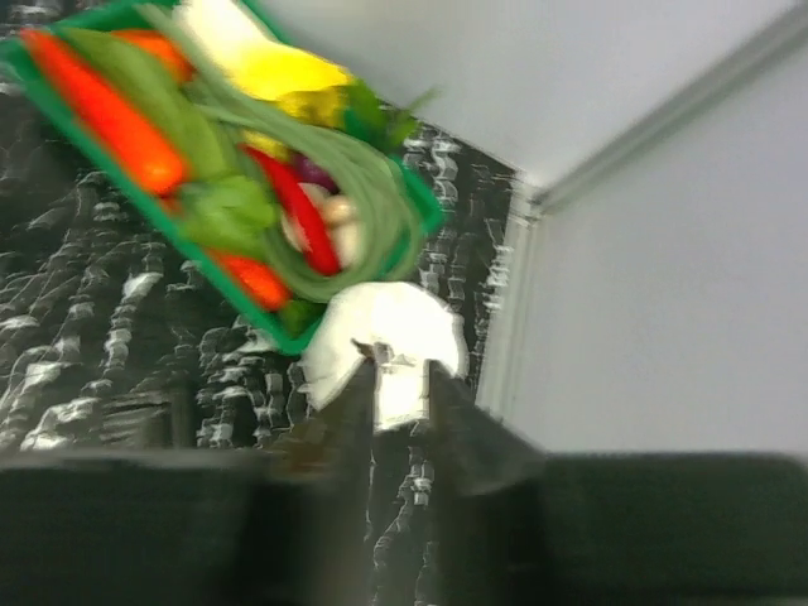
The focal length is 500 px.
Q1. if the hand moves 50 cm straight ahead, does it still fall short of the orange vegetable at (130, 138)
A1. no

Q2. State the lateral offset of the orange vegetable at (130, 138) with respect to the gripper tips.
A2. I'd say 24.3 cm left.

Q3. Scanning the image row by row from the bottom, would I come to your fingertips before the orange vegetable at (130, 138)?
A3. Yes.

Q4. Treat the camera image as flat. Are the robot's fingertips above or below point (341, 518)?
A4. The robot's fingertips appear above point (341, 518) in the camera image.

